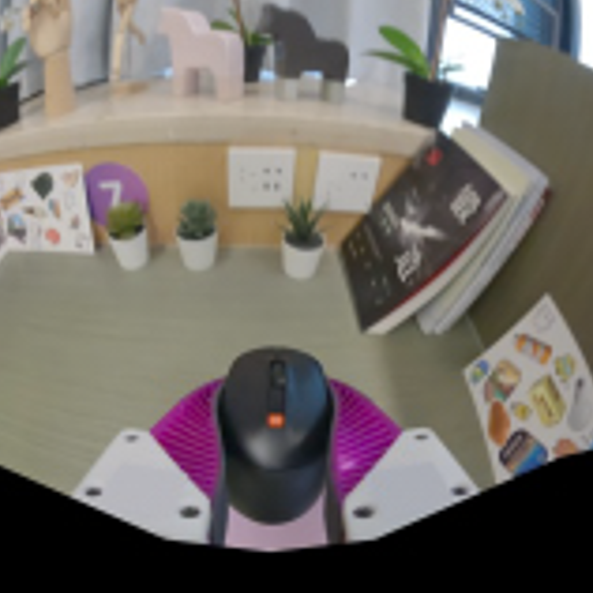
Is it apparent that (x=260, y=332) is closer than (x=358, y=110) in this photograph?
Yes

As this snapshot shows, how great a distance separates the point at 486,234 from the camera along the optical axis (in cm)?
30.7

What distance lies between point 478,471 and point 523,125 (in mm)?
412

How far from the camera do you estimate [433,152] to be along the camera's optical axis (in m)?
0.385

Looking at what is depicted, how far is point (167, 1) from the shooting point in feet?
1.515

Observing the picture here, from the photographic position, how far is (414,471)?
8.2 centimetres

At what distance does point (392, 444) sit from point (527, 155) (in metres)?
0.387

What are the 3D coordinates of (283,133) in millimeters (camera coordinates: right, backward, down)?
(-15, -387, -209)

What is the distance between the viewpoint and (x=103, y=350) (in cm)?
34.9

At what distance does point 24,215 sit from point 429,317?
0.657 m

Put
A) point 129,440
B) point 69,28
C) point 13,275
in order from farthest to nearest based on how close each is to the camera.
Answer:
1. point 13,275
2. point 69,28
3. point 129,440

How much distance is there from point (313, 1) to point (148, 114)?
517 mm

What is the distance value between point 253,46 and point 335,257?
42.1cm

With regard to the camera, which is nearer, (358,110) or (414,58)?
(414,58)

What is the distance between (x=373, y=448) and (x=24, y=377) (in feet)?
1.353

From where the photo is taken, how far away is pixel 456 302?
390mm

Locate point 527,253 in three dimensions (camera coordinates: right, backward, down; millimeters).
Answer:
(286, -327, -42)

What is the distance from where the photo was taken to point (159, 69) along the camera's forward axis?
0.574 meters

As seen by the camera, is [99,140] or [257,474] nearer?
[257,474]

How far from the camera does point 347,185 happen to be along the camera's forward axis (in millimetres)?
448

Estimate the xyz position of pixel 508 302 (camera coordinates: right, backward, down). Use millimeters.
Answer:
(280, -368, 17)

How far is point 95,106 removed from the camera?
38.3cm

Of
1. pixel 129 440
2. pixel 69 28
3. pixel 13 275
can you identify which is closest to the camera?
pixel 129 440
